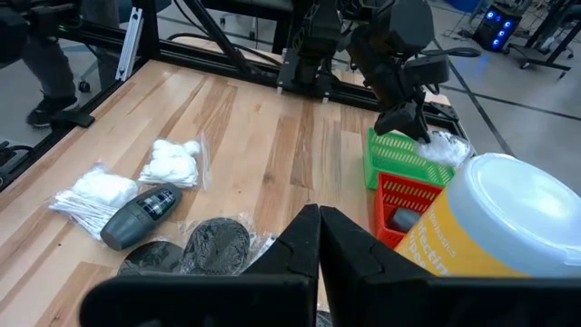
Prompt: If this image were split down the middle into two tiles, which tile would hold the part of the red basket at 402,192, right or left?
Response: Right.

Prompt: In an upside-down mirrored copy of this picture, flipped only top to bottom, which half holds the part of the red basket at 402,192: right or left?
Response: Right.

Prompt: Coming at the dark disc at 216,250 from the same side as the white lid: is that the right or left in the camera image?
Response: Right.

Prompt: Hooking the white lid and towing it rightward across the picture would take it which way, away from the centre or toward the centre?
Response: Away from the centre.

